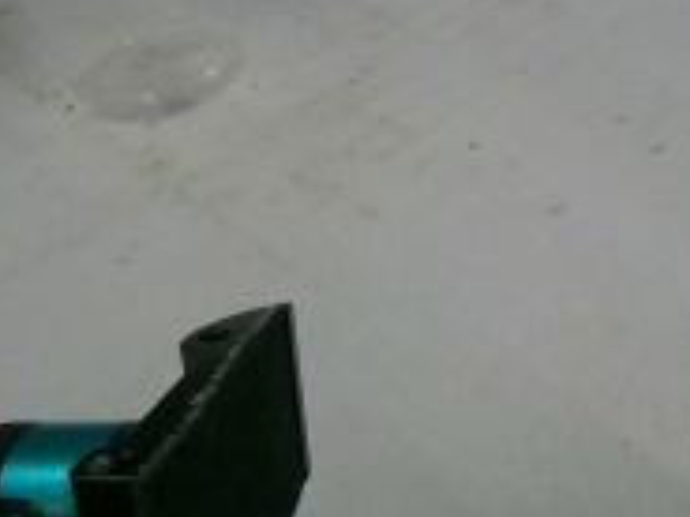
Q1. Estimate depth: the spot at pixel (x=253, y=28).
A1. 26 cm

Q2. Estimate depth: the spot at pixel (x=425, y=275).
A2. 17 cm

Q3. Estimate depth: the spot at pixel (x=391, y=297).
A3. 17 cm

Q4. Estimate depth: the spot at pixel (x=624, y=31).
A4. 23 cm

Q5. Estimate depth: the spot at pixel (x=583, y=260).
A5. 16 cm

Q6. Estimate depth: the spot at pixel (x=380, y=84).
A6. 23 cm

